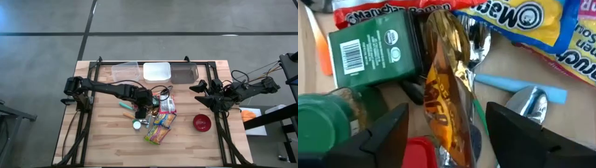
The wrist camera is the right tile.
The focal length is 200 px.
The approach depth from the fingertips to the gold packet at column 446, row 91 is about 0.043 metres.
